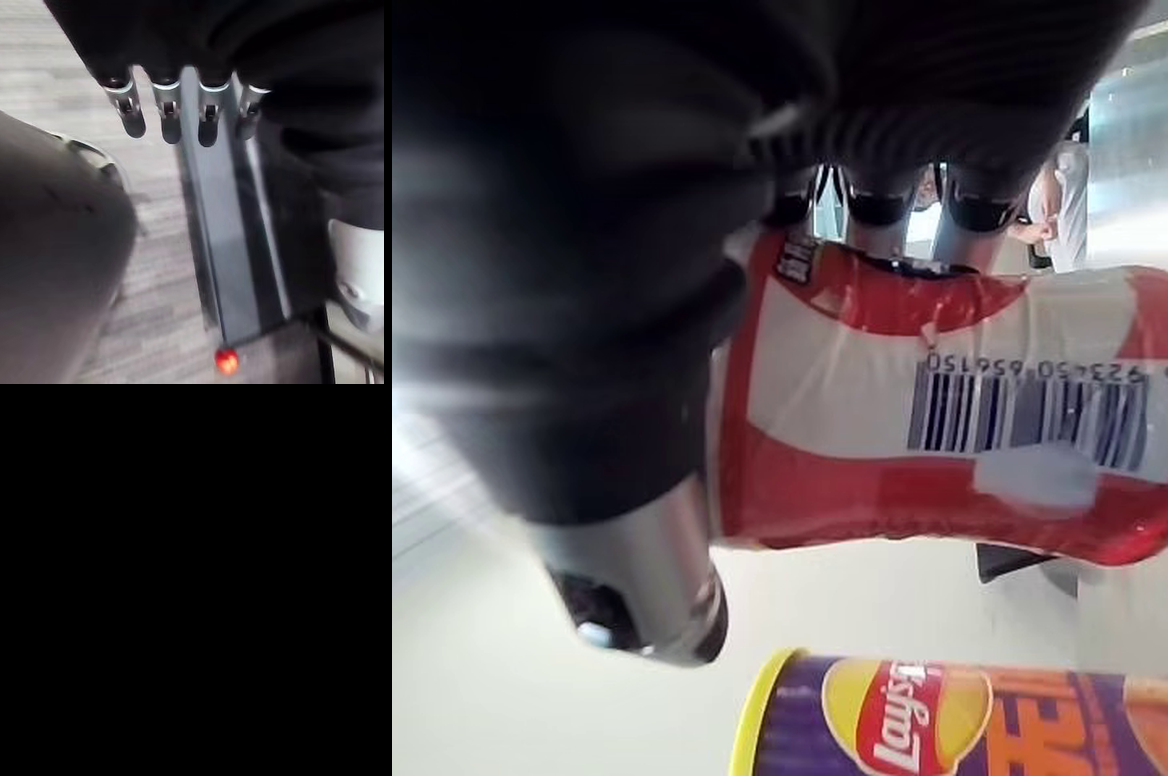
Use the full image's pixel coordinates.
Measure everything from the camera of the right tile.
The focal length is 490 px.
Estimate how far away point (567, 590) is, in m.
0.077
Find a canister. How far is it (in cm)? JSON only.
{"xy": [974, 422], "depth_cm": 9.0}
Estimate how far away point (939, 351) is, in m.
0.091
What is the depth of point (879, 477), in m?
0.091
